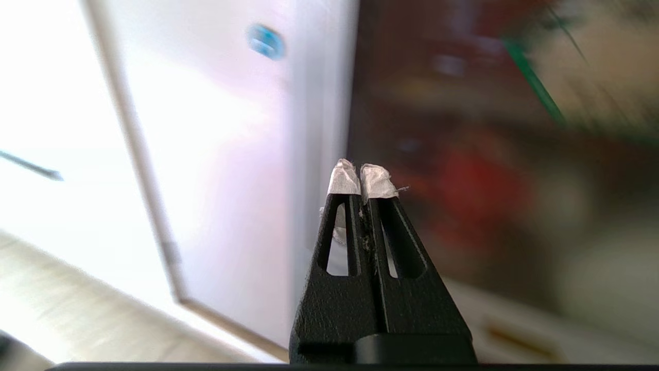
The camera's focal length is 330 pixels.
[request] How far is point [140, 108] from where the picture was taken? Round it.
[reply] 0.85m.
[request] How far is point [293, 99] from where the picture was taken? Round it.
[reply] 0.64m.
[request] How far is point [52, 38] from where the picture was taken? Round it.
[reply] 0.81m.
[request] How far is point [82, 274] from where the picture was taken? Round it.
[reply] 1.59m.
